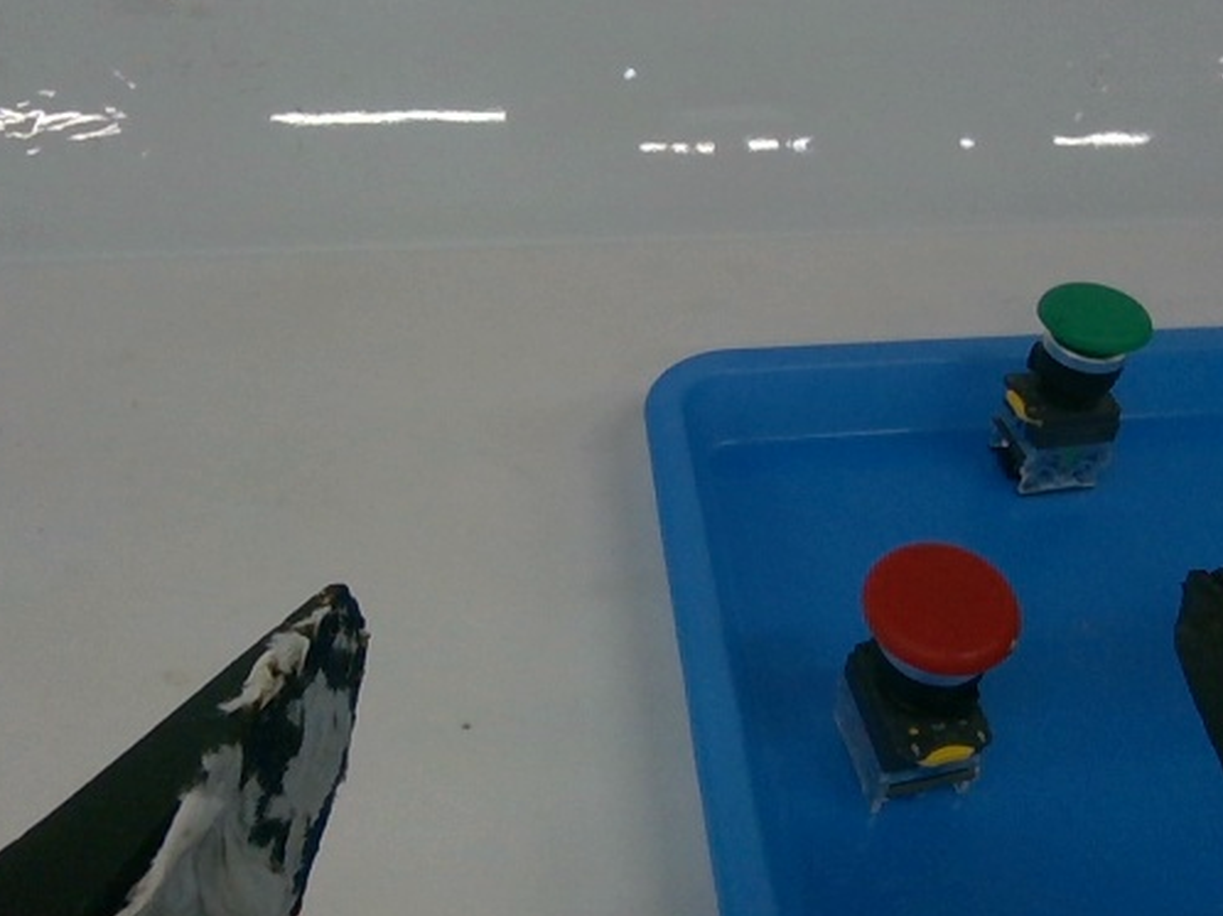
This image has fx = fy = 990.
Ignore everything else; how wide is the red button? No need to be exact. 4 cm
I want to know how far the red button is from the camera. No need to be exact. 24 cm
